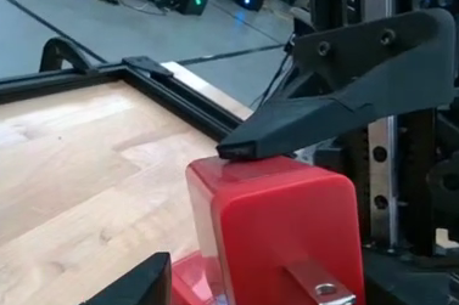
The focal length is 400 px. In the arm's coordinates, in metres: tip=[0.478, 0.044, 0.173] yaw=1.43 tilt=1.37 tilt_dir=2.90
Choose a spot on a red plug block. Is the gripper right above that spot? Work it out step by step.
Red plug block: pixel (284, 278)
Going straight down, the gripper lands: below the picture
Offset right in the picture: about -0.004 m
Offset up in the picture: about -0.024 m (measured in the arm's xy plane; from this camera angle, the point appears above the landing spot)
Picture right, in the arm's axes = (cos(yaw), sin(yaw)) = (cos(1.43), sin(1.43)) = (0.140, 0.990)
Picture up, in the arm's axes = (-sin(yaw), cos(yaw)) = (-0.990, 0.140)
Move = offset right * picture right + offset up * picture up = -0.004 * (0.140, 0.990) + (-0.024) * (-0.990, 0.140) = (0.023, -0.007) m
New position = tip + move = (0.478, 0.044) + (0.023, -0.007) = (0.501, 0.037) m
Distance to move = sqrt(0.023^2 + (-0.007)^2) = 0.024 m
Lined up (within 0.02 m)? 0.024 >= 0.02, so no
